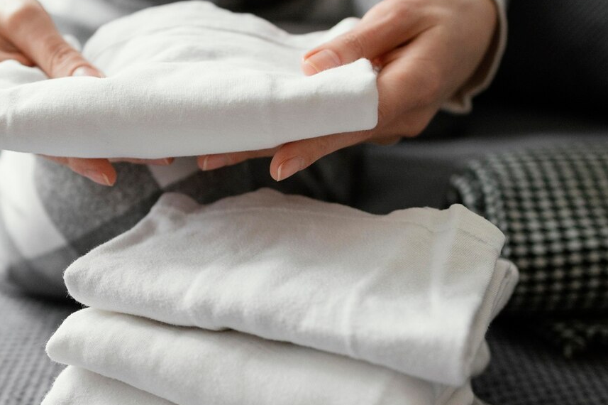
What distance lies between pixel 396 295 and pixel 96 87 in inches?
7.5

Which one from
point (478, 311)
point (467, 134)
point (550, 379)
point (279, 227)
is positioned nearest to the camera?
point (478, 311)

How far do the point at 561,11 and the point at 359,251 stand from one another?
69 cm

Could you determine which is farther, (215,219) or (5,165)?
(5,165)

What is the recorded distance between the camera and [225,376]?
0.40m

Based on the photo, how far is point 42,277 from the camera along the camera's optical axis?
67 cm

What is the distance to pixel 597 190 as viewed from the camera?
696 mm

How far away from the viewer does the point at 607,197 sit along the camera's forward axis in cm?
69

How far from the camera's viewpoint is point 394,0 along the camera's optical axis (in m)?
0.57

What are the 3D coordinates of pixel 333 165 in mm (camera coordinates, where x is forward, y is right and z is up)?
(712, 24, 30)

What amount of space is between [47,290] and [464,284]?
15.9 inches

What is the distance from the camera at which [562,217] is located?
67 cm

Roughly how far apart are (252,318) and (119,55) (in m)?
0.23

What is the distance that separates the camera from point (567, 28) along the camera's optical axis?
1.03 m

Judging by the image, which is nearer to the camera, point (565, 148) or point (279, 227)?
point (279, 227)

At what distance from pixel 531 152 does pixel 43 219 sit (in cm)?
42

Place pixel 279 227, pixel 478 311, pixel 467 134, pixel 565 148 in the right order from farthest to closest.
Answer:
pixel 467 134, pixel 565 148, pixel 279 227, pixel 478 311

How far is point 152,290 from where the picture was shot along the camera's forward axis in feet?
1.42

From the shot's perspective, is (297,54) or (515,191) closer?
(297,54)

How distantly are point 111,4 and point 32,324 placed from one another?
376mm

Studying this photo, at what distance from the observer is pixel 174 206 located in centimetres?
52

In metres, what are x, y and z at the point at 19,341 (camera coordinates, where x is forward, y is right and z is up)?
(0.65, -0.23, -0.11)

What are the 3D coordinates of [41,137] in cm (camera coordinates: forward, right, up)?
(44, -14, 4)
